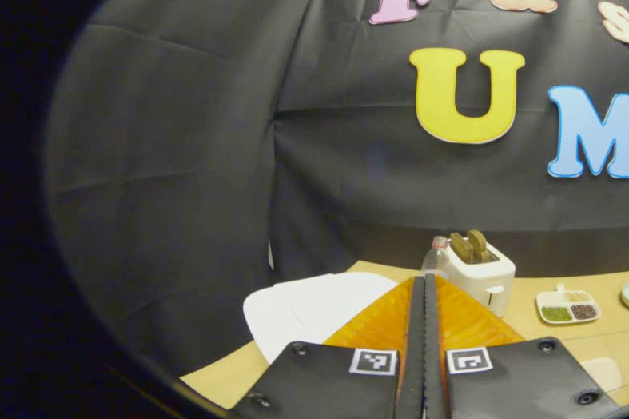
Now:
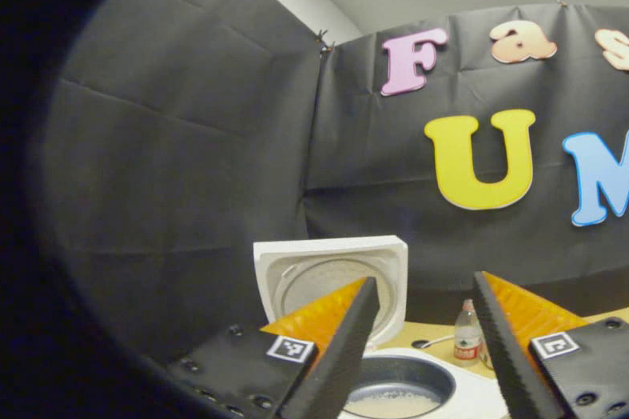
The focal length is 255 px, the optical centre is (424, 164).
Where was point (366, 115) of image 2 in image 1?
[350, 40]
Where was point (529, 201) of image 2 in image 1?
[507, 143]
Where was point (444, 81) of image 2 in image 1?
[437, 17]
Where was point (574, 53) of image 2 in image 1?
[574, 16]
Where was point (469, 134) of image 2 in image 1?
[455, 67]
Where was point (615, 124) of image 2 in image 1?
[604, 87]
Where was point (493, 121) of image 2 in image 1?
[482, 57]
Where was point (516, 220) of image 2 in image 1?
[492, 160]
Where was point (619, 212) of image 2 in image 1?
[596, 171]
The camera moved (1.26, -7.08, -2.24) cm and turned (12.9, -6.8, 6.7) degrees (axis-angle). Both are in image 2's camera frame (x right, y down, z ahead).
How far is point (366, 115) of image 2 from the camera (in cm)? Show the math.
Same point in image 1: (350, 40)
Lens distortion: too large to triangulate
Estimated depth ≈ 99.8 cm
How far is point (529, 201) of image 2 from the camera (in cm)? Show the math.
Same point in image 1: (507, 143)
Lens distortion: too large to triangulate
Estimated depth ≈ 71.5 cm
